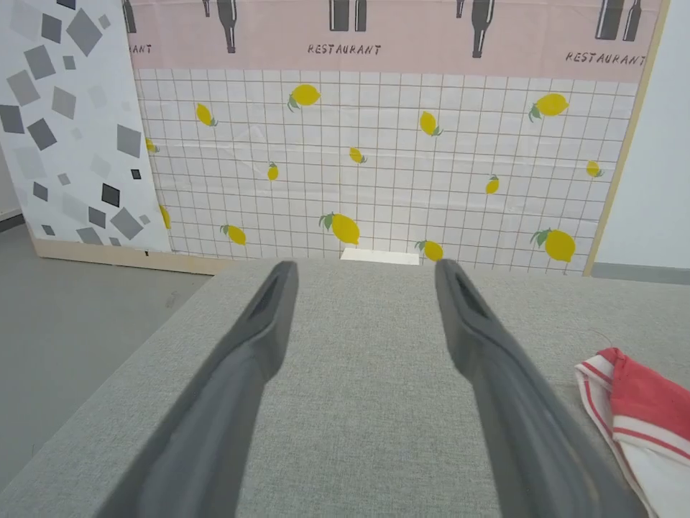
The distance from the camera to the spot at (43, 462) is 249 mm.
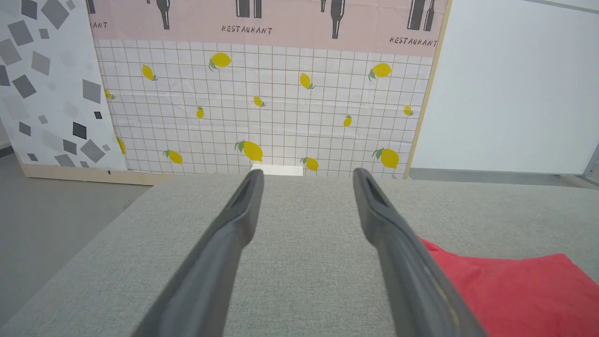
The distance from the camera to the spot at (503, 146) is 1138 mm.
